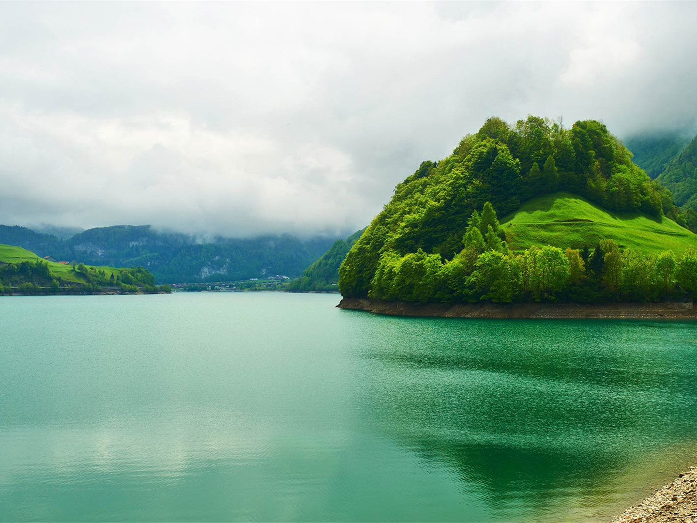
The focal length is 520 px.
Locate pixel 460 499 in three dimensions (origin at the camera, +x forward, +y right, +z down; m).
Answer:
(21.89, 4.71, 9.98)

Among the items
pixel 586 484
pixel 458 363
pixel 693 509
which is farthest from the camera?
pixel 458 363

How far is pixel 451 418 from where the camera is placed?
34.0m

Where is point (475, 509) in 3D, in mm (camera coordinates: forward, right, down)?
(20914, 5081, 9943)

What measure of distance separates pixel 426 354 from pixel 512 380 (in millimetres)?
17535

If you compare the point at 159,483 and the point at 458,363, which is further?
the point at 458,363

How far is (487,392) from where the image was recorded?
134 ft

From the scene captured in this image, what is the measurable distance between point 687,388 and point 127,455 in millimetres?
40798

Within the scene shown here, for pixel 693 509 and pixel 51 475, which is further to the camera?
pixel 51 475

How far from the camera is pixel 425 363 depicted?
54941 millimetres

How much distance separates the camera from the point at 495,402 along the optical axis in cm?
3777

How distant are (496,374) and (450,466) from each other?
24.4 meters

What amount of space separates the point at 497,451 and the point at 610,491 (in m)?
6.49

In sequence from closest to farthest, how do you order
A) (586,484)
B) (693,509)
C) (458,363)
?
(693,509) → (586,484) → (458,363)

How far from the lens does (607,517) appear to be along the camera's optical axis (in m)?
19.3

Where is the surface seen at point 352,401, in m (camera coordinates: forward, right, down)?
(39.33, 0.33, 10.56)

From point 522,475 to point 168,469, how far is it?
16993mm

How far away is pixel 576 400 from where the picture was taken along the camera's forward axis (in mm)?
37755

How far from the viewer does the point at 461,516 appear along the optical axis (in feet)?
66.7

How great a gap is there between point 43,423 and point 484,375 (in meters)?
34.8

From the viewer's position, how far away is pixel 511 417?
33.8 metres

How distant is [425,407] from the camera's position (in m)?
37.0
